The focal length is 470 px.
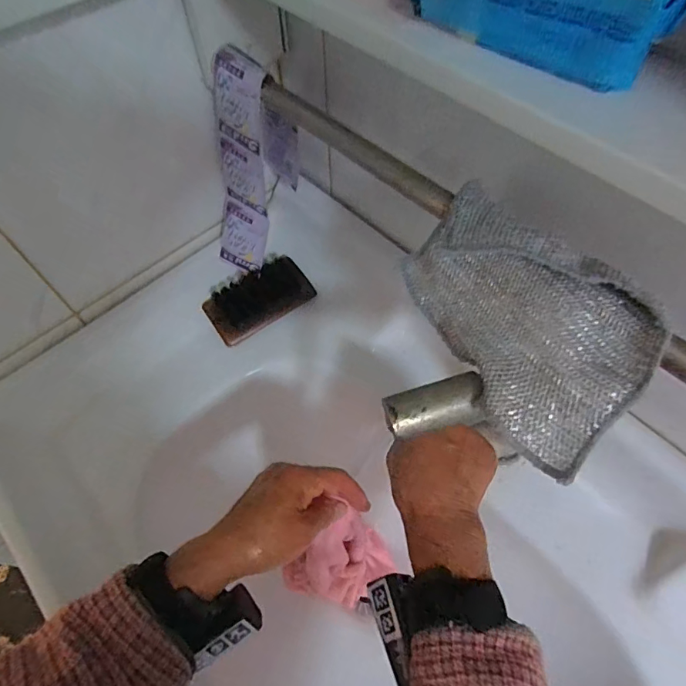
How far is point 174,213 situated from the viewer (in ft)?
1.722

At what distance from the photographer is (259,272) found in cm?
56.1

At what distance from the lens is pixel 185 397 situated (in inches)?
20.47

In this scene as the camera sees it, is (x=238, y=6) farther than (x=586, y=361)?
Yes

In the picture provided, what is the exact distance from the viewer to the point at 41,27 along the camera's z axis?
311 mm

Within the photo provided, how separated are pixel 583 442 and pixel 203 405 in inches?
15.50

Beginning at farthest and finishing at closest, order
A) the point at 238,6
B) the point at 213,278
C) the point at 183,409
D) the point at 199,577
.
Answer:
the point at 213,278
the point at 183,409
the point at 238,6
the point at 199,577

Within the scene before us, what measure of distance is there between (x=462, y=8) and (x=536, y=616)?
53.2cm

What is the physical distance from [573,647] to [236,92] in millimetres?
610

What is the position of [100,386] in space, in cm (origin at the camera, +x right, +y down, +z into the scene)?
(-26.4, 4.7, 50.6)

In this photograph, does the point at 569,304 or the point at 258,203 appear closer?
the point at 569,304

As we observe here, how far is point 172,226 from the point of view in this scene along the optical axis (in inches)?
20.96

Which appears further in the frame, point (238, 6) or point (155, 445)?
point (155, 445)

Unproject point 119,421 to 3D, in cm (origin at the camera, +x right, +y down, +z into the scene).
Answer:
(-23.6, 8.3, 49.1)

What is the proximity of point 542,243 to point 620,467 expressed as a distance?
0.893 feet

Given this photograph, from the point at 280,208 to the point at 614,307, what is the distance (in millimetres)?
438

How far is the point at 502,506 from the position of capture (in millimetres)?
478

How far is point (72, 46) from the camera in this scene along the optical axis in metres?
0.340

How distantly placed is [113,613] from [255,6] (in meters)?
0.482

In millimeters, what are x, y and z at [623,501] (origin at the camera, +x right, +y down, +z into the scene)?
(257, 145, 427)

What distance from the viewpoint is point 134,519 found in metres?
0.484

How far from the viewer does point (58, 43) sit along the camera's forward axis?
33.0 cm

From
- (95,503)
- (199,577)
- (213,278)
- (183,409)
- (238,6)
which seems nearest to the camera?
(199,577)
